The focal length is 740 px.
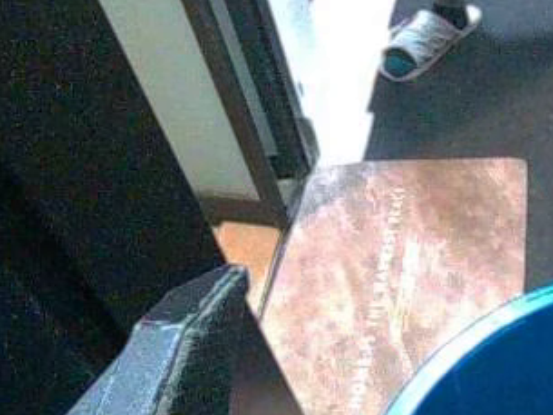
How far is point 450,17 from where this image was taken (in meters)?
1.39

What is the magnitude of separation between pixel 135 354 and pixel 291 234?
1070mm

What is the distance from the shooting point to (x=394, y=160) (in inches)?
47.95

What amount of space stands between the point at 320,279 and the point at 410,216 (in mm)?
173

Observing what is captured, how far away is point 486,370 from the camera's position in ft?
1.20

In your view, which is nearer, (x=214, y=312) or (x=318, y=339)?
(x=214, y=312)

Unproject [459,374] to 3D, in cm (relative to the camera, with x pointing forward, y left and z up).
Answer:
(35.5, -8.9, -8.1)

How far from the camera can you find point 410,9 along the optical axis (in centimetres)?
155.0

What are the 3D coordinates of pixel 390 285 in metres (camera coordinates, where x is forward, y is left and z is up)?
(1.035, -0.161, -0.110)

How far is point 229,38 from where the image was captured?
1067 mm

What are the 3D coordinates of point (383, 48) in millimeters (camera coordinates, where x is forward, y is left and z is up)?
(1472, -215, 321)

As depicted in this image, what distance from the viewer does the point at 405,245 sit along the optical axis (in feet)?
3.54

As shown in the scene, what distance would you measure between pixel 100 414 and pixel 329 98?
1.31m

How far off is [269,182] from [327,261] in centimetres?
15.0

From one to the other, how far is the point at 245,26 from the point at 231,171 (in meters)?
0.22

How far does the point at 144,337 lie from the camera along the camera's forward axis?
3.64 inches

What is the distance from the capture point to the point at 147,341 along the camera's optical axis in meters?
0.09

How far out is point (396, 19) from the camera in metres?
1.53

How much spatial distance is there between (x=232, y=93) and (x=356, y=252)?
29.4 cm
